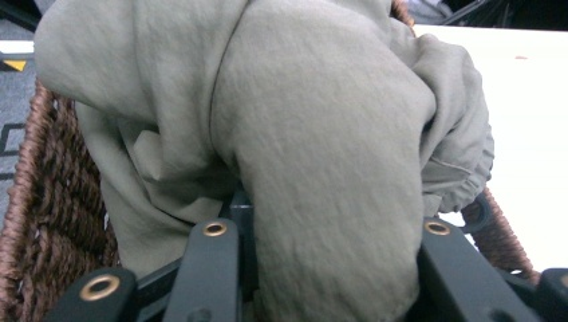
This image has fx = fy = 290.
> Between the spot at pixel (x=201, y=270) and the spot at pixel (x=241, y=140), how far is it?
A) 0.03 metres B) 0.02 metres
A)
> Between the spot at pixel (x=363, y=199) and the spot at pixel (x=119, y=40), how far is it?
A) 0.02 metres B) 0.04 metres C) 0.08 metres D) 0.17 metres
C)
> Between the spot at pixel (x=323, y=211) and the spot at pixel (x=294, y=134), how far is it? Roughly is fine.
0.02 metres
